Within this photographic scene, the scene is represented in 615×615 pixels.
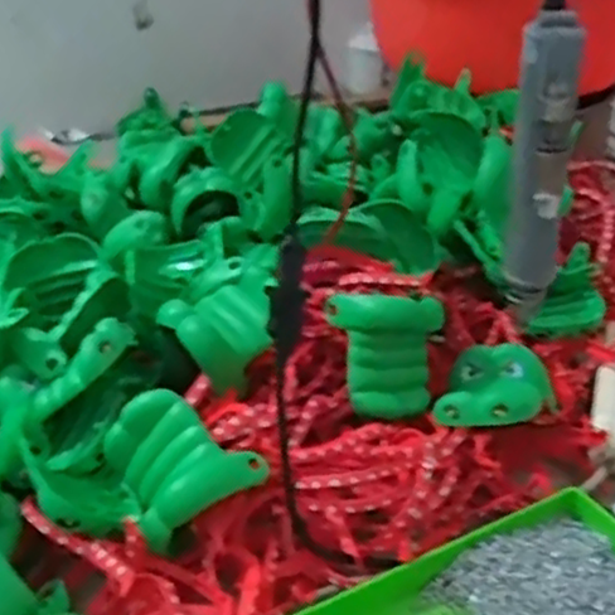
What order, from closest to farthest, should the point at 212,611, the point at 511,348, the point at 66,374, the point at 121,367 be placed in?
the point at 212,611 → the point at 66,374 → the point at 511,348 → the point at 121,367

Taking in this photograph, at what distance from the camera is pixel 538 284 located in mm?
552

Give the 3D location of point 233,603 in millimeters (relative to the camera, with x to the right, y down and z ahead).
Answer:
(-45, 179, 525)

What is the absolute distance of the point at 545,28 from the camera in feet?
1.528

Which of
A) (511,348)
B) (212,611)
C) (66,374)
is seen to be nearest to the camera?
(212,611)

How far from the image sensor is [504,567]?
0.551m

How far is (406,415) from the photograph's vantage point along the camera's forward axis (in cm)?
65.5

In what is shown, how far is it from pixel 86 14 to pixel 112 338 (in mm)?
961

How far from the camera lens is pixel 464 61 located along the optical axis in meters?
1.054

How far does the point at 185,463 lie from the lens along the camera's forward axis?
565 millimetres

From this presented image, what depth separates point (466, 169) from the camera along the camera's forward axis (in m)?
0.836

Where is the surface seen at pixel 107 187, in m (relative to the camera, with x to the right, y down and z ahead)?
(-0.193, -0.116, 0.875)

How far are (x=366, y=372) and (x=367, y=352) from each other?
0.015m

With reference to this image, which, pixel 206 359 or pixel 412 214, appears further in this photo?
pixel 412 214

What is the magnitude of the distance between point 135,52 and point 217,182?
2.134ft

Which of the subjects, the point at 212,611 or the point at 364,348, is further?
the point at 364,348

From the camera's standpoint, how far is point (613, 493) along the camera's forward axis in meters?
0.639

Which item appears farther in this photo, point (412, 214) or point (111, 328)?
point (412, 214)

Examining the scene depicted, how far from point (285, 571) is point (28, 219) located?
506mm

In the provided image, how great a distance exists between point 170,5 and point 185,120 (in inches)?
7.49

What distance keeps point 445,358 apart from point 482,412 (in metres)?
0.123

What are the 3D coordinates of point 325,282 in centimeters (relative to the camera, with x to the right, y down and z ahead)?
(1.6, -2.0, 73.1)

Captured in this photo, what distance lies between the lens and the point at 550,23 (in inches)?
18.23
